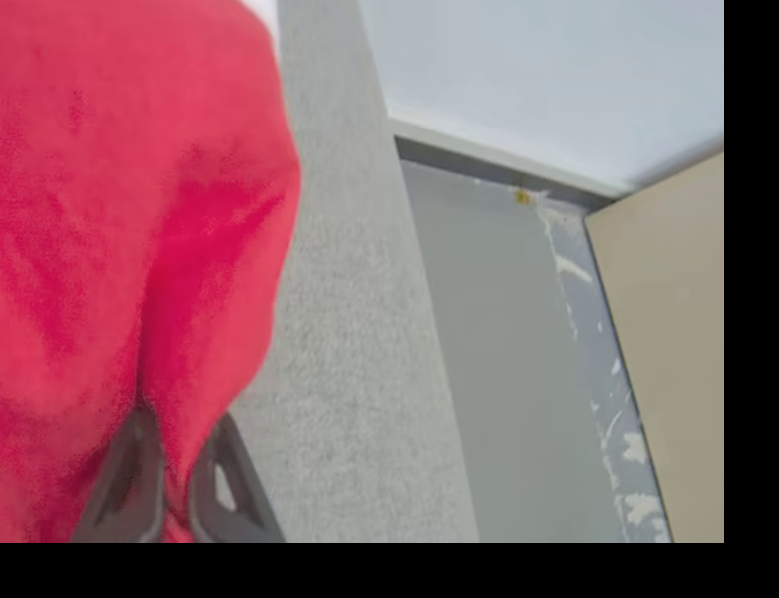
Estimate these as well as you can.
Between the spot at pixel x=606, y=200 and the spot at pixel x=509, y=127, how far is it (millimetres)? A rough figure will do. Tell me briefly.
approx 294 millimeters
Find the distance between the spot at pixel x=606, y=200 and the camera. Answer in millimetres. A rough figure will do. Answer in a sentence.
That's 1042 millimeters.
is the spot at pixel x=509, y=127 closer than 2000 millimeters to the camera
Yes.
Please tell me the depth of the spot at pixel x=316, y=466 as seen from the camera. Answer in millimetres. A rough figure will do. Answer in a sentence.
That's 189 millimeters.
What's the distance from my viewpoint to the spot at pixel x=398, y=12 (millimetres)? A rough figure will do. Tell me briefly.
About 624 millimeters.
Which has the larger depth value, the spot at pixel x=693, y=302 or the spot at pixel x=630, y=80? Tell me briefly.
the spot at pixel x=693, y=302
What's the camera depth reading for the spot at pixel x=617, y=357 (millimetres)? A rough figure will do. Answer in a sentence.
It's roughly 1015 millimeters from the lens.
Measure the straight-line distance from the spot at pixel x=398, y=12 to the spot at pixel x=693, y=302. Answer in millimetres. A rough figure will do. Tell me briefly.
Close to 545 millimeters.
